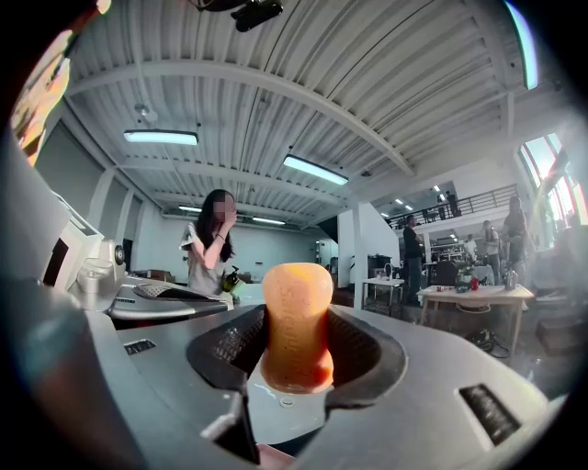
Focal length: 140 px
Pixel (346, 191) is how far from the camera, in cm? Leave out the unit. 363.1
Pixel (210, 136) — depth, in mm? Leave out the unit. 1837
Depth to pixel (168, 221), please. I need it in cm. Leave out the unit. 446.8
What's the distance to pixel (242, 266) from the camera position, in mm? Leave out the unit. 5392
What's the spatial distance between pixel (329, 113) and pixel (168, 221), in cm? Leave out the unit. 648.0
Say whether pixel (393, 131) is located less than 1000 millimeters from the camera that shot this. no
